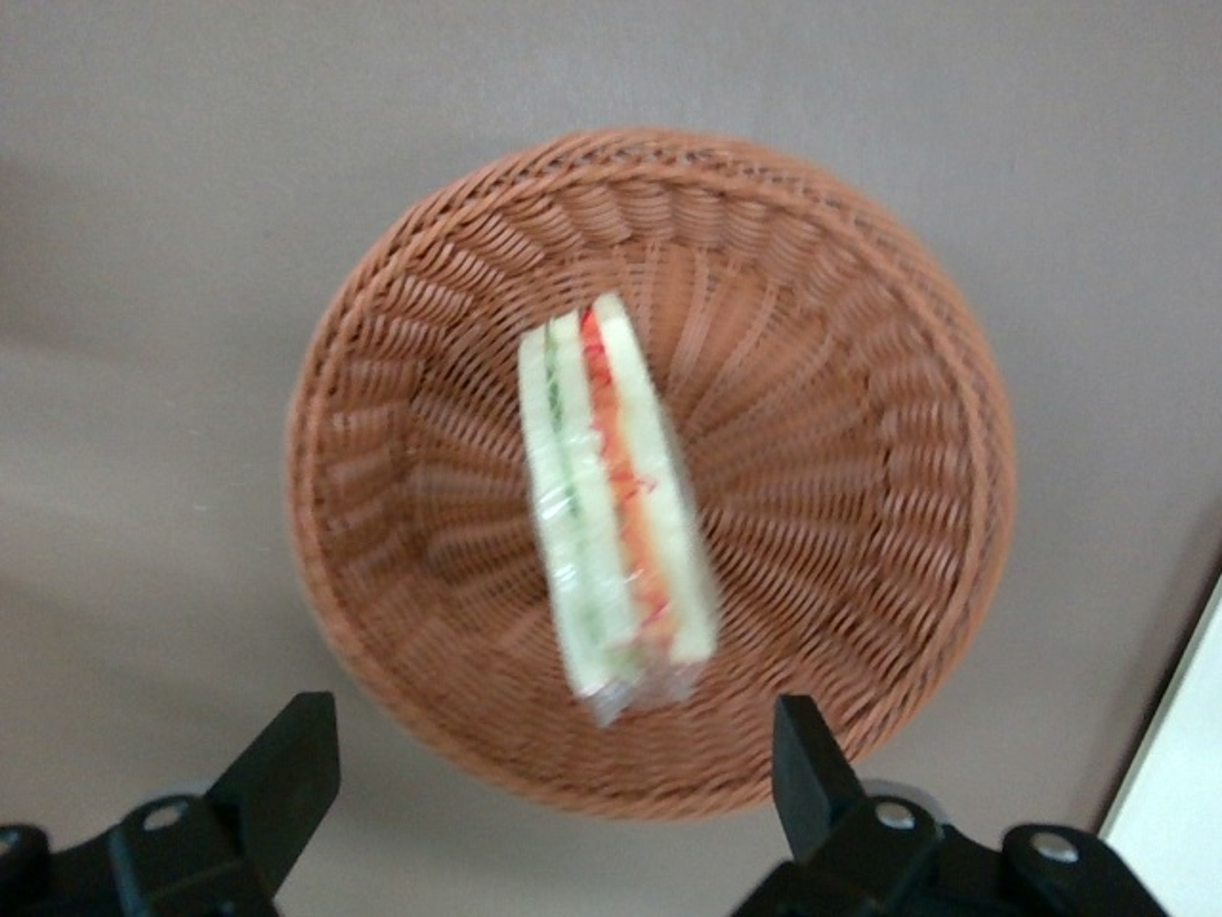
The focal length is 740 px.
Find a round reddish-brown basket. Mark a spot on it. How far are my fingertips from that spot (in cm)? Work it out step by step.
Where the fingertips would meet: at (561, 706), depth ~ 16.3 cm
Round reddish-brown basket: at (821, 363), depth ~ 31.9 cm
Ahead = object depth - fingertip depth = 31.9 - 16.3 = 15.6 cm
Right of the fingertips ~ 10.1 cm
Down from the fingertips ~ -9.8 cm
Distance = sqrt(ahead**2 + right**2 + down**2) = sqrt(15.6**2 + 10.1**2 + (-9.8)**2) = 21.0 cm
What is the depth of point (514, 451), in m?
0.336
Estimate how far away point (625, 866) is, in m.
0.413
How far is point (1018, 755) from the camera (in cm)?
38.1
